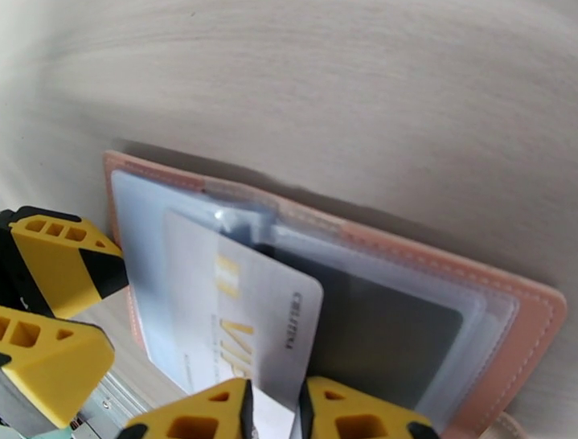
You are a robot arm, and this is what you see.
which one is more distant the point at (252, 406) or the point at (350, 416) Answer: point at (252, 406)
Which is nearer in depth, the point at (77, 56) or the point at (451, 264)? Answer: point at (451, 264)
Determine the distance from the point at (470, 148) to the point at (252, 406). In meters, please. No need to be exact. Answer: 0.09
What's the camera's distance to the point at (470, 148)? In meters, please. No need to be exact. Answer: 0.06
How far does the camera sit from the point at (509, 273)? In meters, please. No need to be exact. Answer: 0.06
What's the z-distance of the point at (19, 342) from the camera? In meters, please. No need to be exact. Answer: 0.07
